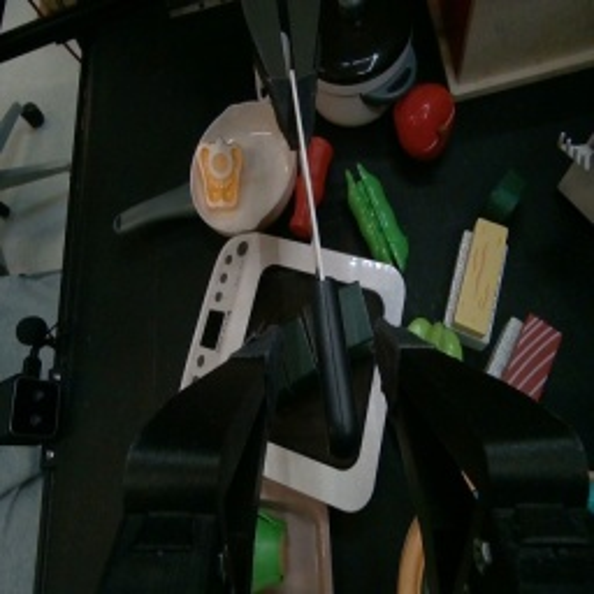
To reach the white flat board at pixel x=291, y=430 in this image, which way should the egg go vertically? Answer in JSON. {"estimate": "down"}
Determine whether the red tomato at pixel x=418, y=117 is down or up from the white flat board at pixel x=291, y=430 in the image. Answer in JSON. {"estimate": "up"}
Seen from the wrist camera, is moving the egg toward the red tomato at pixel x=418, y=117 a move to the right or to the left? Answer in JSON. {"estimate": "right"}
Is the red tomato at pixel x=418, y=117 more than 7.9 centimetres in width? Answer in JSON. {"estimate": false}
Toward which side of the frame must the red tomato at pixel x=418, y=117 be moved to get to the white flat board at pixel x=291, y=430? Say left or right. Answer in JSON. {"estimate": "left"}
